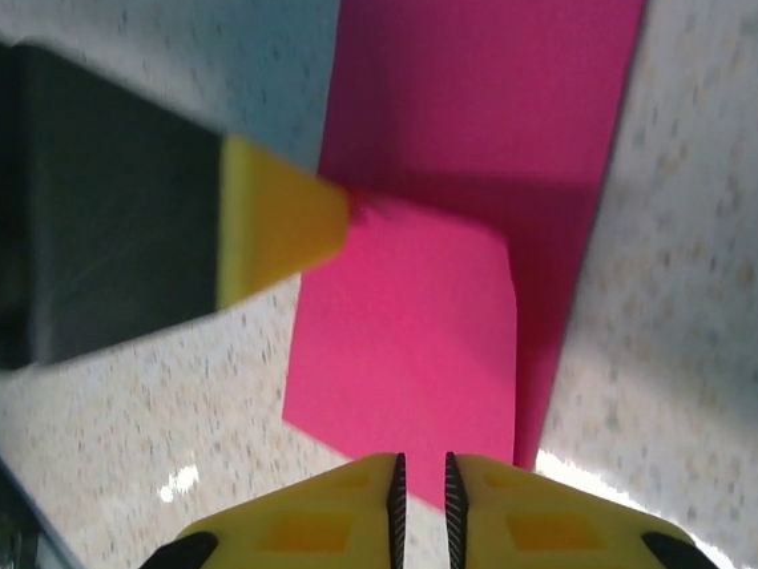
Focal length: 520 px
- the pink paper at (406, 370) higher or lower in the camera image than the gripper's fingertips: Higher.
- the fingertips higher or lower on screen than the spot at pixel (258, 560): Higher.
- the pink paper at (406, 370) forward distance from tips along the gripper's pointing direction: 7 cm.
